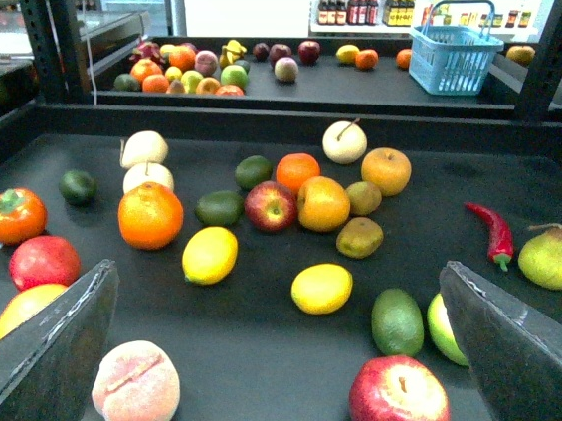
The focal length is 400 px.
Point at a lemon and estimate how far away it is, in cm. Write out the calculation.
Pixel: (211, 254)
Edges: (209, 227), (209, 285)
Size in pixels = 285 - 227 = 58 px
Real size ≈ 8.6 cm
Distance from the camera = focal length × real size / size in pixels = 400 × 8.6 / 58 = 59.3 cm
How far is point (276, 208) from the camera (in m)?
0.665
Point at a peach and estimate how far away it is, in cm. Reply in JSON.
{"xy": [134, 380], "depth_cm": 36.2}
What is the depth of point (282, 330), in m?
0.518
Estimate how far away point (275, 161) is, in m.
0.888
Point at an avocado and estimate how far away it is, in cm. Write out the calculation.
Pixel: (221, 206)
Edges: (195, 208), (243, 208)
Size in pixels = 243 - 195 = 48 px
Real size ≈ 8.3 cm
Distance from the camera = focal length × real size / size in pixels = 400 × 8.3 / 48 = 69.2 cm
